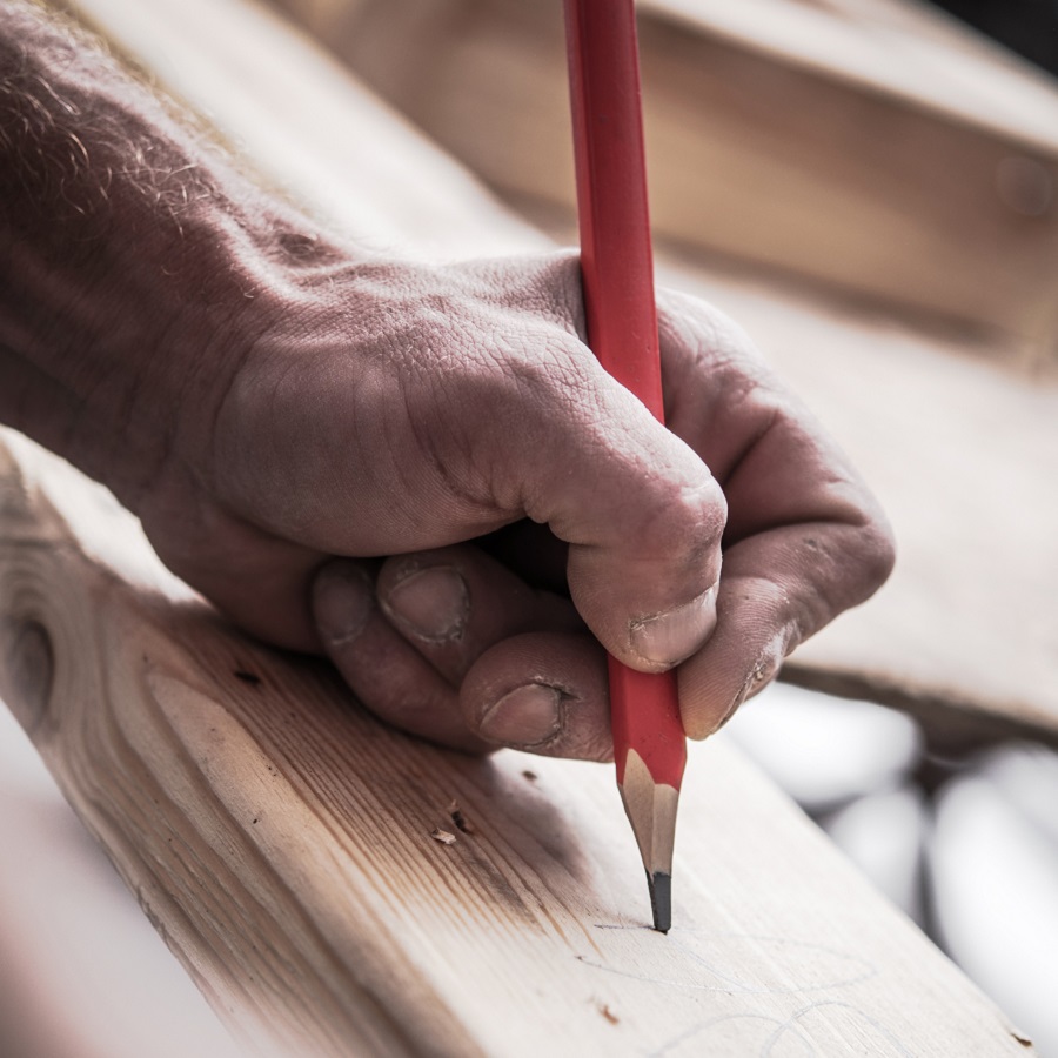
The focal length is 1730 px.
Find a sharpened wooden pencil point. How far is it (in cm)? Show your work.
Location: (653, 832)
Edge pixels: (634, 750), (667, 931)
Size in pixels = √((667 − 634)² + (931 − 750)²) = 184 px
True size ≈ 2.8 cm
Depth = focal length × true size ÷ size in pixels = 1730 × 2.8 ÷ 184 = 26.3 cm
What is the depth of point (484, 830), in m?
0.271
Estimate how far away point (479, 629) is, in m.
0.294
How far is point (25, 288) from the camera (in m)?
0.300
